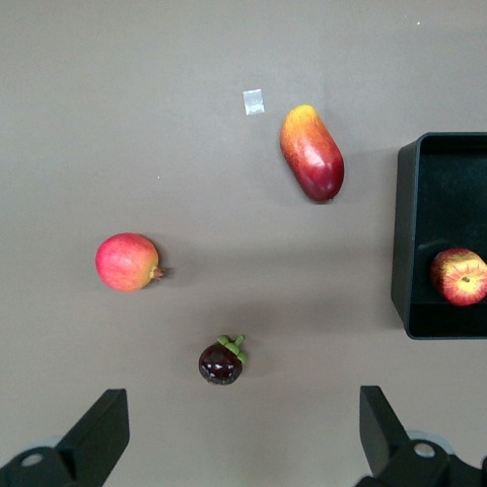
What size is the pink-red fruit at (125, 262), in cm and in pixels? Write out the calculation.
Physical size ~ 7.5 cm
Edges: (100, 275), (154, 248)
Size in the image = sqrt((154 - 100)**2 + (275 - 248)**2) = 60 px
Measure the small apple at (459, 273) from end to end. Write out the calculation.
Physical size ~ 7.7 cm
Edges: (438, 253), (483, 297)
Size in the image = sqrt((483 - 438)**2 + (297 - 253)**2) = 63 px
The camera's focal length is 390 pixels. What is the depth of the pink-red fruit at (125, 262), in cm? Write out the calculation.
Distance = focal length * physical size / size in the image = 390 * 7.5 / 60 = 48.8 cm
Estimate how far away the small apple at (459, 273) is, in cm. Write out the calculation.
Distance = focal length * physical size / size in the image = 390 * 7.7 / 63 = 47.7 cm
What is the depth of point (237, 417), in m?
0.61
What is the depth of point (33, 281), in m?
0.57
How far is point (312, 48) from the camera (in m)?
0.49
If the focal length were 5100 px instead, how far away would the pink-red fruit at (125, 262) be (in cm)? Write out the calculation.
Distance = focal length * physical size / size in the image = 5100 * 7.5 / 60 = 637.5 cm
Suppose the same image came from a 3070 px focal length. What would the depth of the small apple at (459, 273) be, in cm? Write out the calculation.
Distance = focal length * physical size / size in the image = 3070 * 7.7 / 63 = 375.2 cm
